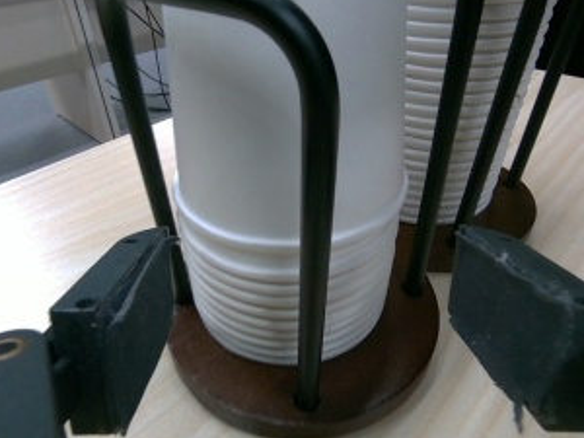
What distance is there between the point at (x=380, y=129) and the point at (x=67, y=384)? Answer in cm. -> I get 8.5 cm.
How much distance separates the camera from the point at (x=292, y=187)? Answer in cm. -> It's 10.2 cm away.
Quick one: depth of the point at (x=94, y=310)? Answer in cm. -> The point at (x=94, y=310) sits about 6.0 cm away.
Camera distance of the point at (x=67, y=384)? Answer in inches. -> 2.4 in.
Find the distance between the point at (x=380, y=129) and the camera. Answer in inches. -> It's 4.2 in away.
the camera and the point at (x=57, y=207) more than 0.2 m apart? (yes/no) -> Yes.
